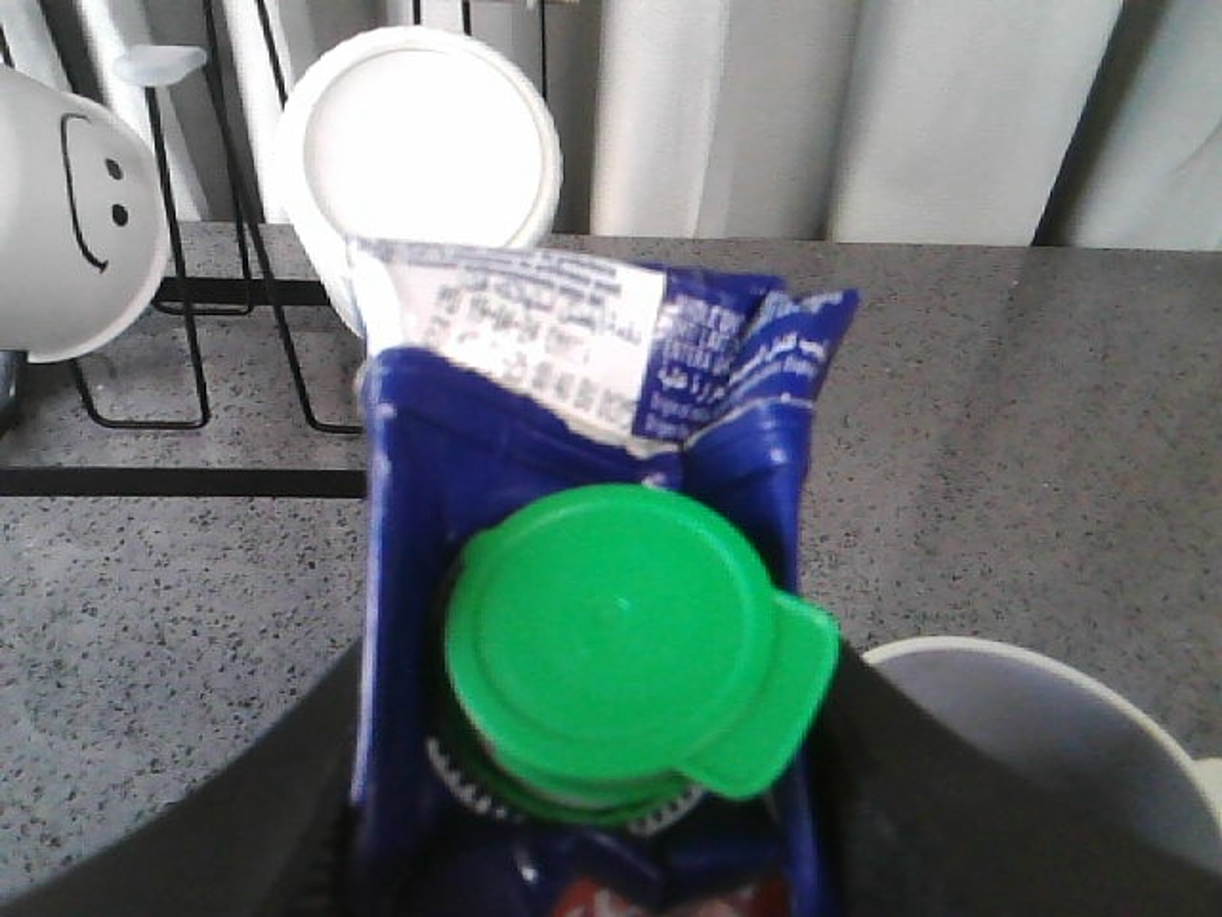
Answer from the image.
Prompt: Tell me if the round green cap at (631, 660) is wider than 0.02 m. Answer yes or no.
Response: yes

Prompt: Depth estimate for the round green cap at (631, 660), please. Tell me briefly.
Response: Depth: 0.077 m.

